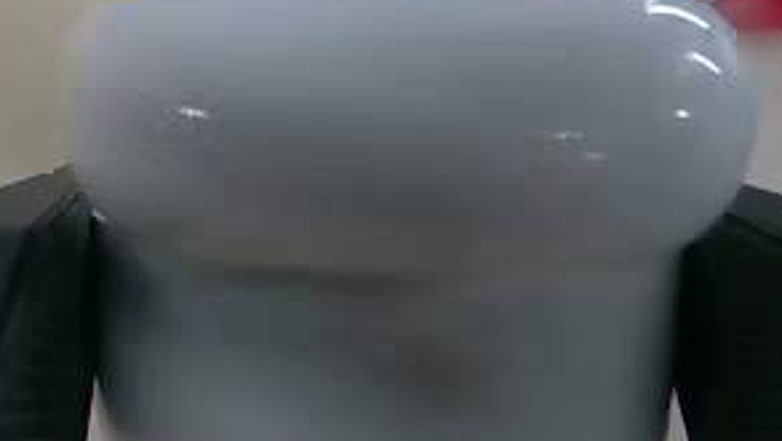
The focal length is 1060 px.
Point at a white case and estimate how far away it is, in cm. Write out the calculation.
Position in the image: (404, 252)
Edge pixels: (109, 259), (677, 265)
Size in pixels = √((677 − 109)² + (265 − 259)²) = 568 px
Real size ≈ 4.5 cm
Distance = focal length × real size ÷ size in pixels = 1060 × 4.5 ÷ 568 = 8.4 cm
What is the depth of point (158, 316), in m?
0.084
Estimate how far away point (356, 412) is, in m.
0.084
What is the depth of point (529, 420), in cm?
8.3
